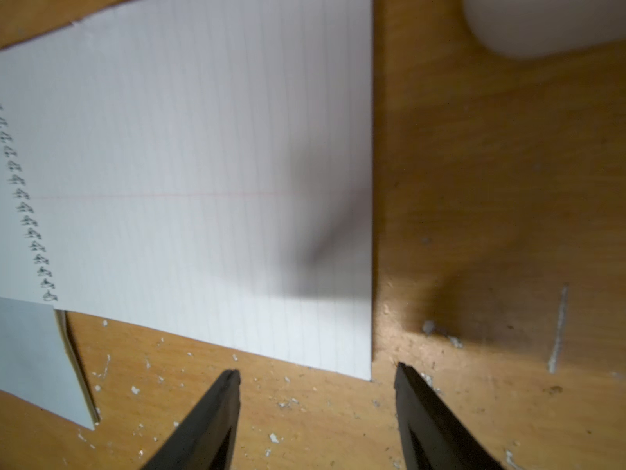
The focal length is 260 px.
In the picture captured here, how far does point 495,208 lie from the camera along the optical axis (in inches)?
3.48

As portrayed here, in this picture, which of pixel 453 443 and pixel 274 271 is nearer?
pixel 453 443

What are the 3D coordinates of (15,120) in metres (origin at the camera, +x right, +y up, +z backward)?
(-0.183, 0.066, -0.158)

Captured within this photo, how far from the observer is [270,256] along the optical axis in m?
0.121

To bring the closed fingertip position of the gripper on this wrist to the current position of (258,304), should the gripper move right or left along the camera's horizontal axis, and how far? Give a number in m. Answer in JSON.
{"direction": "left", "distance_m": 0.026}

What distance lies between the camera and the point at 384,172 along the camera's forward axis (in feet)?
0.320

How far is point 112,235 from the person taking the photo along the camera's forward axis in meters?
0.153

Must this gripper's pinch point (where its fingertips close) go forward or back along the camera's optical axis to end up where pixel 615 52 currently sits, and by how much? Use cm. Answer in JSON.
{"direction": "back", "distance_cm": 2.5}

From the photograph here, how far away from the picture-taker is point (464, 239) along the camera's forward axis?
0.094 m

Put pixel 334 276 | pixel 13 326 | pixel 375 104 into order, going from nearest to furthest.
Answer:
1. pixel 375 104
2. pixel 334 276
3. pixel 13 326

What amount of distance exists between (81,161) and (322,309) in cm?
15.6

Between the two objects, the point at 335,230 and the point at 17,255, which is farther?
the point at 17,255

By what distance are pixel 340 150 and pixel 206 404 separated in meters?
0.089

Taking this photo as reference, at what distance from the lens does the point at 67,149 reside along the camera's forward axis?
0.149 meters

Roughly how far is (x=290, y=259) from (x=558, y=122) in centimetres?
10.1

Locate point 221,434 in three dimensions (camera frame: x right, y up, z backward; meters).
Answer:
(-0.028, -0.056, -0.079)

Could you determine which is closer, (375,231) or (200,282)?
(375,231)

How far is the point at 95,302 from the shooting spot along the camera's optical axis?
0.574ft

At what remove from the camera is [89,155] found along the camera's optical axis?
5.67 inches

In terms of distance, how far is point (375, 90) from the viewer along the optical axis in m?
0.092

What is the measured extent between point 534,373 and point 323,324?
8.0 centimetres

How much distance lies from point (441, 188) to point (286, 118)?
6.3 cm

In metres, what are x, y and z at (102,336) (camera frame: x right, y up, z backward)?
(-0.151, -0.067, -0.186)

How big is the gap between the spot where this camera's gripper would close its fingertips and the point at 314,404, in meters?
0.051

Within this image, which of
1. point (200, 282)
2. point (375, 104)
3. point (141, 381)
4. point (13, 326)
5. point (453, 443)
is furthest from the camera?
point (13, 326)

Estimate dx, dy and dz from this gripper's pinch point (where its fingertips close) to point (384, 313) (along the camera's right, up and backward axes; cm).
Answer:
(3.1, 2.0, -1.5)

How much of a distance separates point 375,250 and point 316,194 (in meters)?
0.032
